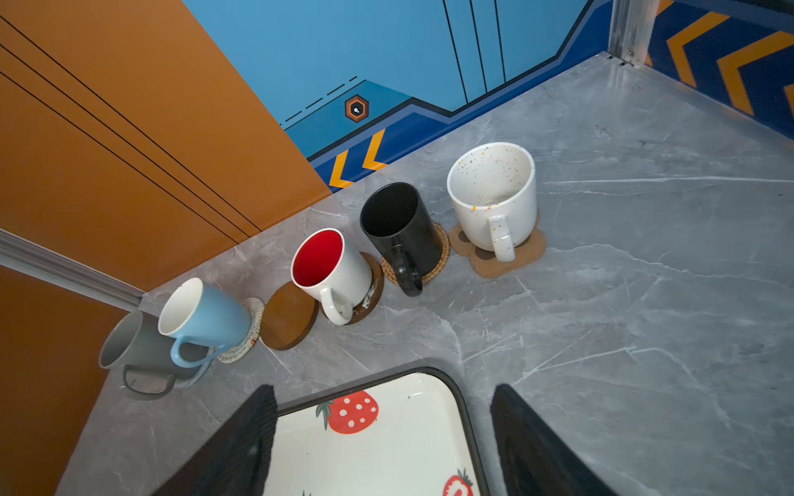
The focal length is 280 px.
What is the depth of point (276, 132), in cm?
51.1
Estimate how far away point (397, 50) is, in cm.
45.0
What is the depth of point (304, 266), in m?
0.388
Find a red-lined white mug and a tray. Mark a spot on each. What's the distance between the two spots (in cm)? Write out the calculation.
Red-lined white mug: pixel (321, 253), depth ~ 40.0 cm
Tray: pixel (395, 447), depth ~ 29.0 cm
Gap across the image ~ 21.0 cm
Depth gap = 40.0 - 29.0 = 11.0 cm
Straight-line distance = sqrt(gap across the image**2 + depth gap**2) = sqrt(21.0**2 + 11.0**2) = 23.7 cm
